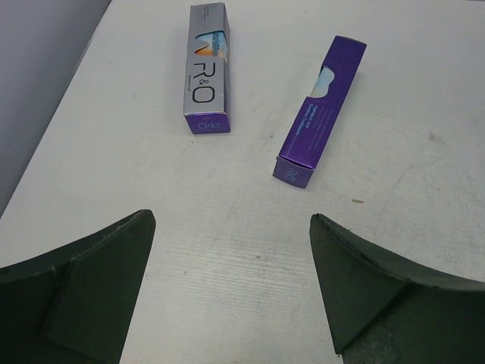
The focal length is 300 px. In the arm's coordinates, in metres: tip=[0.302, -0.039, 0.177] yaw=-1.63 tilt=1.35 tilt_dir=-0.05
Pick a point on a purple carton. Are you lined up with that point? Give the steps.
Purple carton: at (304, 145)
Going straight down, the gripper lands at: (242, 275)
Error right in the picture ≈ 0.062 m
Error up in the picture ≈ 0.117 m
Picture right, in the arm's axes = (cos(yaw), sin(yaw)) = (cos(-1.63), sin(-1.63)) = (-0.059, -0.998)
Picture up, in the arm's axes = (-sin(yaw), cos(yaw)) = (0.998, -0.059)
Move = error right * picture right + error up * picture up = 0.062 * (-0.059, -0.998) + 0.117 * (0.998, -0.059) = (0.113, -0.069) m
New position = tip + move = (0.302, -0.039) + (0.113, -0.069) = (0.415, -0.108) m
Distance to move = sqrt(0.113^2 + (-0.069)^2) = 0.132 m
Lined up (within 0.02 m)? 0.132 >= 0.02, so no
